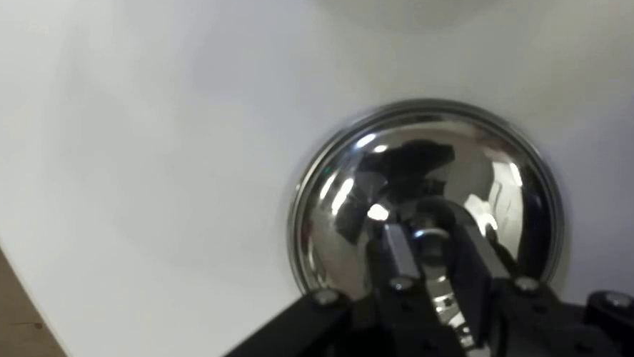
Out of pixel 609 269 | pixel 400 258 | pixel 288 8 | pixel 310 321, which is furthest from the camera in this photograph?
pixel 609 269

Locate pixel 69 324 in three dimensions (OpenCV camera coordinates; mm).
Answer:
(-96, 57, 206)

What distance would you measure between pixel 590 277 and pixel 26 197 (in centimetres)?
20.9

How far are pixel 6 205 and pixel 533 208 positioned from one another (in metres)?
0.19

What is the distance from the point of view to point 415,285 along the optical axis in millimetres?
126

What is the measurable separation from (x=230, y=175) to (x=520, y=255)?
107mm

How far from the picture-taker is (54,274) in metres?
0.20

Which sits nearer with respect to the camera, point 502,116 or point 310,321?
point 310,321

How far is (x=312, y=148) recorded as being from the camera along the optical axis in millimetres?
183

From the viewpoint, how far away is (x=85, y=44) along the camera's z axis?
17.6 cm

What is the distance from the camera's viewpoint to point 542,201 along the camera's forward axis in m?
0.18

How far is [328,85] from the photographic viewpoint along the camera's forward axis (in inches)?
6.96

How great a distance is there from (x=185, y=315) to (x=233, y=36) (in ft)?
0.35

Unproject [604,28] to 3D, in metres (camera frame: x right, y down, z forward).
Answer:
(0.093, -0.048, 0.168)

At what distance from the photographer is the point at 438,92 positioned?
0.577 ft

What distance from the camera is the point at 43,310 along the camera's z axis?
0.20 metres

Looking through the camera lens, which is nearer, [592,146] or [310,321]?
[310,321]

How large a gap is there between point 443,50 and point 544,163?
53mm

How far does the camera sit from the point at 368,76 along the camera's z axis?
17.6 centimetres

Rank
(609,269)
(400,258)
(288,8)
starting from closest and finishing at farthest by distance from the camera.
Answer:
(400,258)
(288,8)
(609,269)

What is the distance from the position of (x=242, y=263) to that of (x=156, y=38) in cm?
8.4

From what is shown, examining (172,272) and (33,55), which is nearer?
(33,55)

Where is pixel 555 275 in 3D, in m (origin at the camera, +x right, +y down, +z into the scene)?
(0.089, 0.036, 0.191)
